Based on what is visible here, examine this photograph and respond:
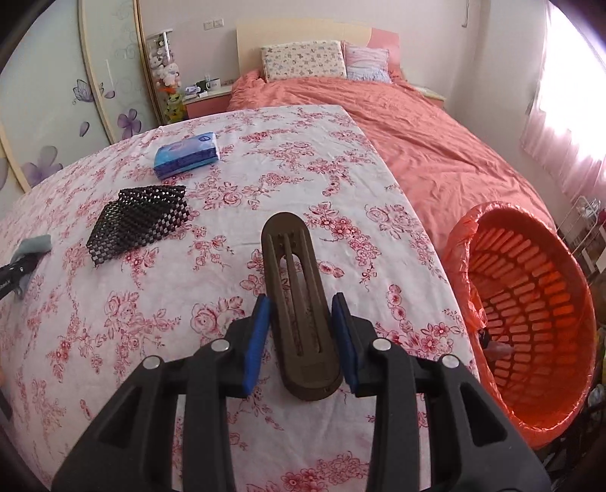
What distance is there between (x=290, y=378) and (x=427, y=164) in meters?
0.838

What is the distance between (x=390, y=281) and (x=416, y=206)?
19.07 inches

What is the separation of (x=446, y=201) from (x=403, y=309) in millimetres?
580

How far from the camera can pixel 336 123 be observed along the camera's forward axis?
0.289 meters

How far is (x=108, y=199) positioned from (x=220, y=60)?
2.106 m

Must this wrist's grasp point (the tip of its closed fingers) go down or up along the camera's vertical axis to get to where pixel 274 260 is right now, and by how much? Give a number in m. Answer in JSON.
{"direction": "up", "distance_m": 0.029}

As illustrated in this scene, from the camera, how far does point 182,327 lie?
119 mm

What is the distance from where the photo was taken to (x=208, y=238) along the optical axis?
6.30 inches

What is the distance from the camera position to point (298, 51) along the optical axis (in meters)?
1.377

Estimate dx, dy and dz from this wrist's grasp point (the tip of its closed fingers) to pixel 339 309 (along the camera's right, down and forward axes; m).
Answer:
(0.016, -0.008, -0.026)

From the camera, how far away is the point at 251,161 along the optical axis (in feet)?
0.736

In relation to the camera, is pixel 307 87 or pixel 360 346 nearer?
pixel 360 346

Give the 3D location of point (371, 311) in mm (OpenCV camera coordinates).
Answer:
(40, 37, 126)

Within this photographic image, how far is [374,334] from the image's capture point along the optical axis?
0.087 m

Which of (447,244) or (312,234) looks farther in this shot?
(447,244)

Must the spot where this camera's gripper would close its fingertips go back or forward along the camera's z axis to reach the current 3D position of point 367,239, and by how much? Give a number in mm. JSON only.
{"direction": "forward", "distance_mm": 29}

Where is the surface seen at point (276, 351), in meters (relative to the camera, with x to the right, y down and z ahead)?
(-0.012, 0.051, 0.106)

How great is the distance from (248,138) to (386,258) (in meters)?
0.218

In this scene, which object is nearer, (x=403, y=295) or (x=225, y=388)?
(x=225, y=388)

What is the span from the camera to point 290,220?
143mm

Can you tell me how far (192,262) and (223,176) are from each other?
0.099 meters

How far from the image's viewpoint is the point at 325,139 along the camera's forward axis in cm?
25.6

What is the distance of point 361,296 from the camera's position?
0.132 m

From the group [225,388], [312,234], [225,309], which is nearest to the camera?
[225,388]

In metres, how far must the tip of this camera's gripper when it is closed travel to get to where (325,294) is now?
0.016

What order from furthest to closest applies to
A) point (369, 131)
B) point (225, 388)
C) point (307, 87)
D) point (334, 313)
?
point (307, 87) → point (369, 131) → point (334, 313) → point (225, 388)

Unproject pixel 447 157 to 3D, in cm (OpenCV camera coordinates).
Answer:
(59.7, -36.9, 77.0)
